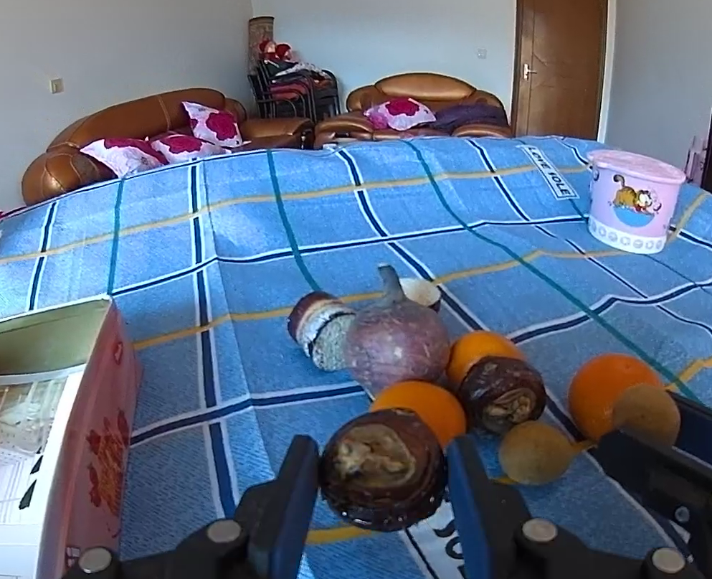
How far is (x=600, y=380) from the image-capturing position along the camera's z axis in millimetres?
167

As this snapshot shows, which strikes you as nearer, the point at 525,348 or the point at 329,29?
the point at 525,348

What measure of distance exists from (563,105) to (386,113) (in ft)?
6.013

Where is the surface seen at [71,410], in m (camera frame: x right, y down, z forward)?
(-0.108, 0.042, 0.135)

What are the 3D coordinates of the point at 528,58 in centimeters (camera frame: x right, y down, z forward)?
(158.2, -224.2, 352.4)

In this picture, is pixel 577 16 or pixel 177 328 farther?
pixel 577 16

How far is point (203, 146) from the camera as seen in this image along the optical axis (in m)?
2.409

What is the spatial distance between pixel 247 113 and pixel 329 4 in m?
1.450

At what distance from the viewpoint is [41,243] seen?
0.337 m

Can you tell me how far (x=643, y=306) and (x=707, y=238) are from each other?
18.4 centimetres

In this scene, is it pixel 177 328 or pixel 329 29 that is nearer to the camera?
pixel 177 328

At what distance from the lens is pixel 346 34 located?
3.758 m

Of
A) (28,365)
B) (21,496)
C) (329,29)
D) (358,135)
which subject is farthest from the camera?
(329,29)

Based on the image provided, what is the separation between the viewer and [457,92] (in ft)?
11.334

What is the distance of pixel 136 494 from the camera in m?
0.156

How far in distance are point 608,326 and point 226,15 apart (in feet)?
14.214

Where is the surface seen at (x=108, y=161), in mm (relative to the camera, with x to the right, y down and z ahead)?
(-1281, -690, 1953)

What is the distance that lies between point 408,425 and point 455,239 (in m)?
0.267

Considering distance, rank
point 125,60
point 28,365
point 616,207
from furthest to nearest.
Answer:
point 125,60
point 616,207
point 28,365

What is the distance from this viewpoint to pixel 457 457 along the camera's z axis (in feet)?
0.337

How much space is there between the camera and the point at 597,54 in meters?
3.308

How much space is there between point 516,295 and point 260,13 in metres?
4.693

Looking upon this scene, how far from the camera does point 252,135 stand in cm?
313.2
